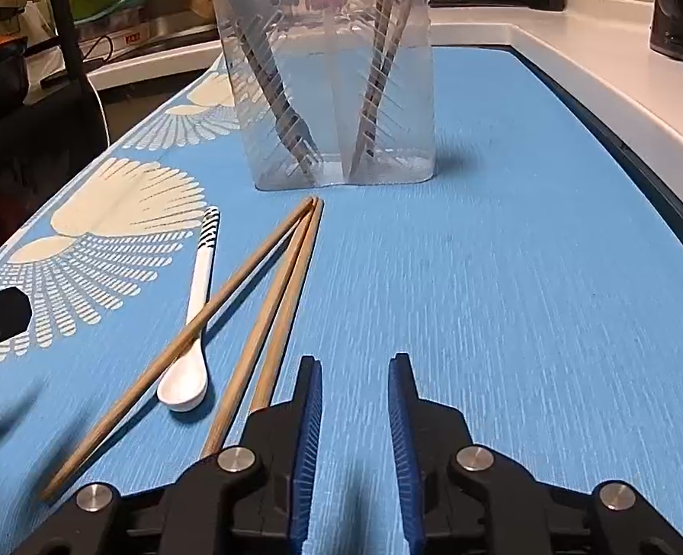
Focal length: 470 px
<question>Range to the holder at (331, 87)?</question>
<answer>30.1cm</answer>
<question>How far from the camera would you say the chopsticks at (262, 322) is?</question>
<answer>22.4cm</answer>
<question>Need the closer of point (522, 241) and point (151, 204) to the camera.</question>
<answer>point (522, 241)</answer>
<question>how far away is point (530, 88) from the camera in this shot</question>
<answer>49.7cm</answer>
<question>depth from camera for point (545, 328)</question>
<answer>20.3cm</answer>
